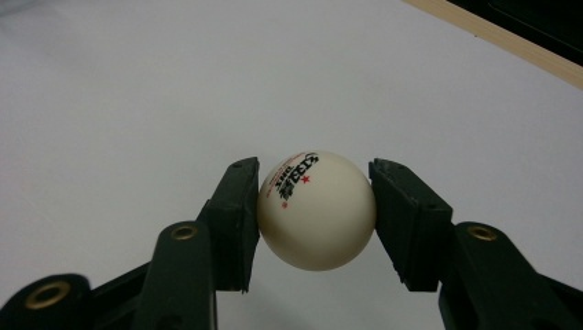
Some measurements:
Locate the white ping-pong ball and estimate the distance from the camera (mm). 316,209, 84 millimetres
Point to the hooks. no hooks in this image
